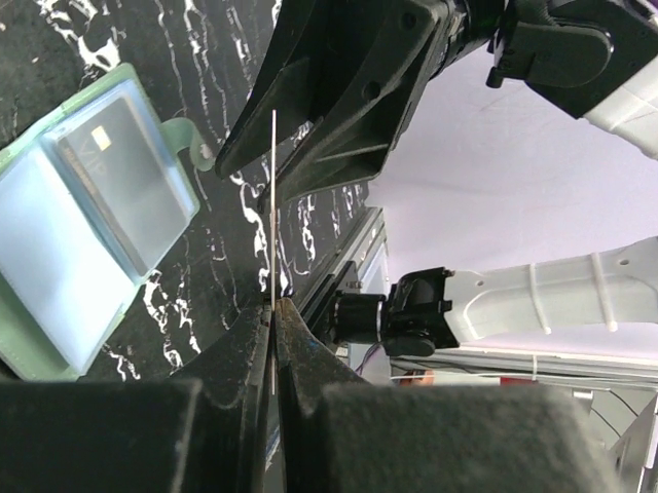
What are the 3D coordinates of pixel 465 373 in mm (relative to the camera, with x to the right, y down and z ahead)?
(250, 236, 854)

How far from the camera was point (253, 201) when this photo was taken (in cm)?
38.5

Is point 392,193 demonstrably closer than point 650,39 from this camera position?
No

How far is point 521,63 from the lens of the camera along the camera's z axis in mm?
273

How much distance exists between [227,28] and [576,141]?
52.1 centimetres

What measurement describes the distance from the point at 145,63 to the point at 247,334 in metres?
0.228

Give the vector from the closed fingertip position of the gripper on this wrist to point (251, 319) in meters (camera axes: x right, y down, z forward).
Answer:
(-0.001, 0.000, -0.035)

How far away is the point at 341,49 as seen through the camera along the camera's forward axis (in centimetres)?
24.2

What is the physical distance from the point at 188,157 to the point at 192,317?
0.366 feet

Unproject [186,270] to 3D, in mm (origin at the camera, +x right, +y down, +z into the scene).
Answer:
(-98, 17, 295)

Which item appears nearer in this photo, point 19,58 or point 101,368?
point 19,58

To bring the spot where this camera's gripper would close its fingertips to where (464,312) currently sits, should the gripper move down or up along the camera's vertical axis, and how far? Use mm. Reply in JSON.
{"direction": "down", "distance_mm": 49}

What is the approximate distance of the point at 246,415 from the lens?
0.056 meters

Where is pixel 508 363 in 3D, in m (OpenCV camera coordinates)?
(0.316, 0.208, 0.825)

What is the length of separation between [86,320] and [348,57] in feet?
0.627

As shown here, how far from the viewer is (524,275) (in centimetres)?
45.5

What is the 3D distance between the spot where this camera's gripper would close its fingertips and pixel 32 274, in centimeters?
10.6

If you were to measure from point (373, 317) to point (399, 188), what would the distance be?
1.020ft

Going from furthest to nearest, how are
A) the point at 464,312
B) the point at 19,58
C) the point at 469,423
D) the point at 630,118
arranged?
the point at 464,312 → the point at 630,118 → the point at 19,58 → the point at 469,423

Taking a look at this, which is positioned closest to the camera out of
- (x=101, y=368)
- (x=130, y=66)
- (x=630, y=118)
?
(x=101, y=368)

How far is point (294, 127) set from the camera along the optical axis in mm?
267

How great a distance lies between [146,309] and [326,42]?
18.5 cm

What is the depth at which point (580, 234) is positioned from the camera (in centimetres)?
71.3

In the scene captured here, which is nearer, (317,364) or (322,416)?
(322,416)

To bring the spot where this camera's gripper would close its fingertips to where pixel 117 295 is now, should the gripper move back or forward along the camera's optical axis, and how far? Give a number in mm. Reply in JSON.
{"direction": "forward", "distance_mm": 77}

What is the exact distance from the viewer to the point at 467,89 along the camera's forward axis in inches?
26.18

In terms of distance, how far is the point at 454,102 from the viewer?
0.678 meters
